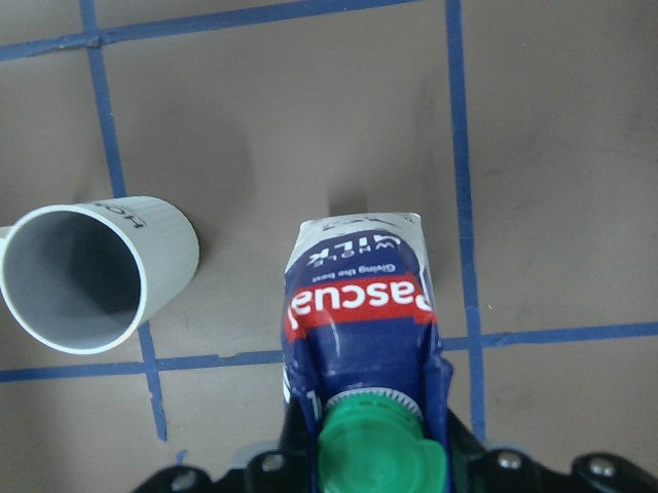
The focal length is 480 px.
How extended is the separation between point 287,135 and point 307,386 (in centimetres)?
22.7

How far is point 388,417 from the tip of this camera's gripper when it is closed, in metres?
0.04

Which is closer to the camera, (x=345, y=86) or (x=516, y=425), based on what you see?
(x=345, y=86)

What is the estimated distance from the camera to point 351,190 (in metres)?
0.33

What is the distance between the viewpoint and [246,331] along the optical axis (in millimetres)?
358

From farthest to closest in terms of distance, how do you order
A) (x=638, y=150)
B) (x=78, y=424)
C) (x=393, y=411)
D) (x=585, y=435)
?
(x=78, y=424) → (x=585, y=435) → (x=638, y=150) → (x=393, y=411)

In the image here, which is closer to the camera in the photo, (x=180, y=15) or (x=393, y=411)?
(x=393, y=411)

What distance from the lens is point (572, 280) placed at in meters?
0.33

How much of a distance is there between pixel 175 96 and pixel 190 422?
24.8cm

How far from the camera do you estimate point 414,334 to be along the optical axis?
134 mm

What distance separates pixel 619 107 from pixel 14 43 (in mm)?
413

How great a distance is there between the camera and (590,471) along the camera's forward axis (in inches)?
4.05

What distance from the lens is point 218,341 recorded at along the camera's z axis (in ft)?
1.18

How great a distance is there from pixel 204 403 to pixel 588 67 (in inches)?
14.30

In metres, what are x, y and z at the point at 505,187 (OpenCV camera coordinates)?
(0.116, -0.038, 0.323)

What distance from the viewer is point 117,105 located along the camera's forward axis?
33.3 cm

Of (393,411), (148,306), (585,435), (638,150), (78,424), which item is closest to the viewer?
(393,411)

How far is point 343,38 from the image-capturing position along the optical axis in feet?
1.03

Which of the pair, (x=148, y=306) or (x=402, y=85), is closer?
(x=148, y=306)

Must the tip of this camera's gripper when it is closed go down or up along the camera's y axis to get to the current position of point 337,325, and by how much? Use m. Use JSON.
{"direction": "up", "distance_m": 0.037}

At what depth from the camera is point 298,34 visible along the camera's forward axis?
0.32 m

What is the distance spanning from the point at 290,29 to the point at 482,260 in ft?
0.67

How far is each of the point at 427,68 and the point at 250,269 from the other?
7.31 inches

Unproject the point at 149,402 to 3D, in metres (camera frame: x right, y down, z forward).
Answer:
(-0.146, 0.125, 0.375)

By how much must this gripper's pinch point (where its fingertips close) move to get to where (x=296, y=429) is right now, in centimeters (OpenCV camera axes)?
(-2.1, -1.0, -3.2)

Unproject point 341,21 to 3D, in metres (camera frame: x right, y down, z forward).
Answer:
(0.004, -0.146, 0.311)

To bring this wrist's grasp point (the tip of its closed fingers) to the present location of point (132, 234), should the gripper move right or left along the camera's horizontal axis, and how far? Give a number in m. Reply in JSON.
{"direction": "left", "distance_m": 0.123}
